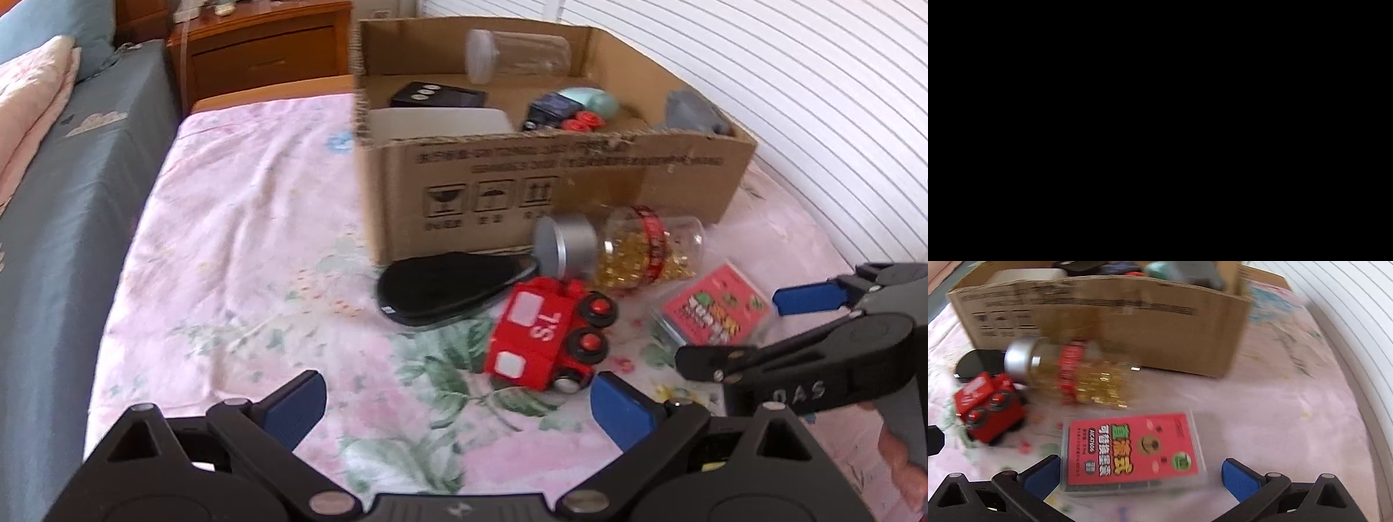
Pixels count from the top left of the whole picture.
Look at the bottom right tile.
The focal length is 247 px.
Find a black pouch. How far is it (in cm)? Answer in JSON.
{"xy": [981, 363], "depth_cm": 18.9}
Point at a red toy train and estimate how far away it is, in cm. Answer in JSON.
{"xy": [989, 406], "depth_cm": 14.3}
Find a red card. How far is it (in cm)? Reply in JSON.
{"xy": [1132, 449], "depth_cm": 14.6}
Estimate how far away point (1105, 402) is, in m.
0.162
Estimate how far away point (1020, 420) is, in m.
0.168
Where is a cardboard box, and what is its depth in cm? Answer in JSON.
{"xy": [1118, 320], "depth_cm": 16.0}
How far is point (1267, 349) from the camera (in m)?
0.220
